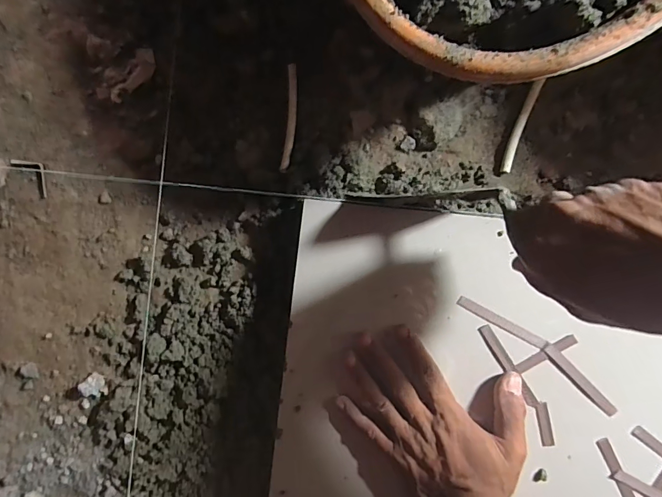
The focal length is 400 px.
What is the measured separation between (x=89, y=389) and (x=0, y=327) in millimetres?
150

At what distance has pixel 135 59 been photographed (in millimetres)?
477

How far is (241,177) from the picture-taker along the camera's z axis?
45.0 cm

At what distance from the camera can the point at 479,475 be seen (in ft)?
1.128

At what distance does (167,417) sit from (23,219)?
1.021ft

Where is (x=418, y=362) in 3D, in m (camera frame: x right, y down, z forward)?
(0.080, 0.105, 0.374)

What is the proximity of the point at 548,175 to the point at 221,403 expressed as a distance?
43.2 centimetres

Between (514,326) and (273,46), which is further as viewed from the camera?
(273,46)

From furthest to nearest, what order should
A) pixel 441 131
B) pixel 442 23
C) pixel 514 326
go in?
pixel 441 131 → pixel 514 326 → pixel 442 23

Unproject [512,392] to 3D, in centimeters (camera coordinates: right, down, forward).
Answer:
(16.1, 12.8, 36.5)

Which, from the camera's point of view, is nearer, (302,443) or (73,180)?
(302,443)

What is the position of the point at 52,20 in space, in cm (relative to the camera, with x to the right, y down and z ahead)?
(-34.5, -28.2, 47.5)

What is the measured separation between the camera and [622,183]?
0.793 feet

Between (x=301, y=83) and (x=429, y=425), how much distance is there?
37.8 cm

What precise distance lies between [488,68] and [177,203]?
0.361 metres

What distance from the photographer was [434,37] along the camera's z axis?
26.1 centimetres

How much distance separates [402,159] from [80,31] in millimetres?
423

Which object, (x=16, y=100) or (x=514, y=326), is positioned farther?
(x=16, y=100)

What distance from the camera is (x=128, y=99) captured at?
1.570 ft

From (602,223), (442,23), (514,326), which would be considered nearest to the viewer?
(602,223)

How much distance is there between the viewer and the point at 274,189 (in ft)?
1.456

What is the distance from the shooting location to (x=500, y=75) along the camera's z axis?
25.9 cm

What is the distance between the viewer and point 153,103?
18.79 inches
